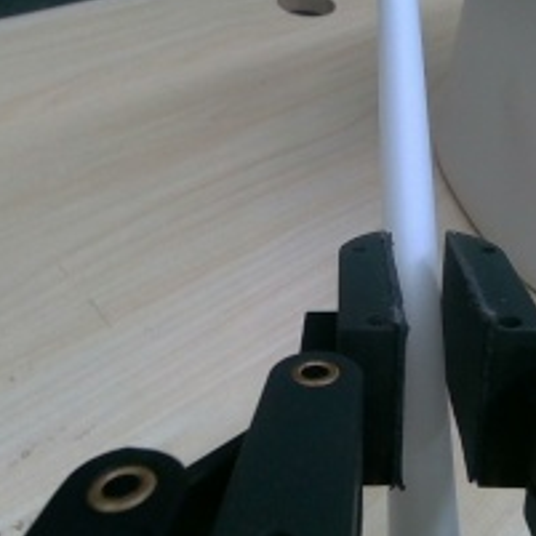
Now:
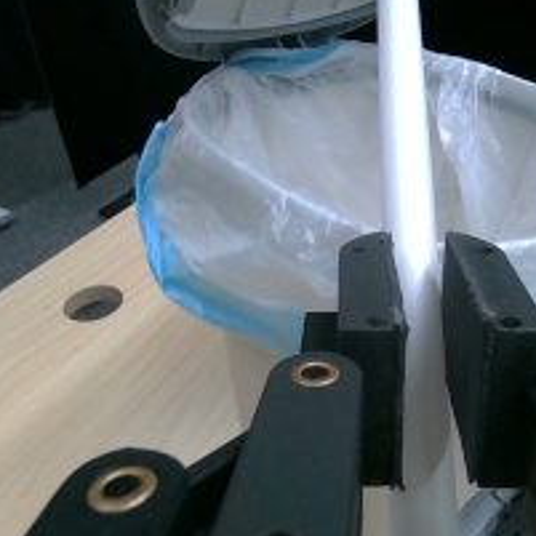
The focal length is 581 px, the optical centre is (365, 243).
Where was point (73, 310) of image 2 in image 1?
[285, 3]
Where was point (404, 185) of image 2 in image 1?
moved
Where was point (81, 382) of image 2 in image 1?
[282, 57]
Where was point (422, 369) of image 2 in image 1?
moved
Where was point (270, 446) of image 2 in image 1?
on the gripper
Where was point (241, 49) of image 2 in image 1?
out of view
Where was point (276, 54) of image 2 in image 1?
out of view
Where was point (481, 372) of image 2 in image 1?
on the gripper
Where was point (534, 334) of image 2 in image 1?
on the gripper
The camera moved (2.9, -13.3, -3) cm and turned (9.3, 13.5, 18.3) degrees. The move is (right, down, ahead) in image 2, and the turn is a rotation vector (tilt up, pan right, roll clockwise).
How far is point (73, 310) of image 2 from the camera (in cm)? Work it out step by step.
In image 1: (285, 3)
Lens distortion: small
Corrected for the turn = (285, 3) rotated by (-9.3, -13.5, -18.3) degrees = (87, 152)
Shift in y = 152 - 310 = -158 px
Pixels from centre = 152 - 243 = -91 px
Depth = (focal length × move down - pixels from centre × move ahead) / shift = (581 × (-13.3) - (-91) × (-3)) / (-158) = (-7727.3 - 273) / (-158) = -8000.3 / (-158) = 50.6 cm
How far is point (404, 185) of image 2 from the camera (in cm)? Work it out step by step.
In image 1: it moved, so can't triangulate
Estimated depth ≈ 11.3 cm
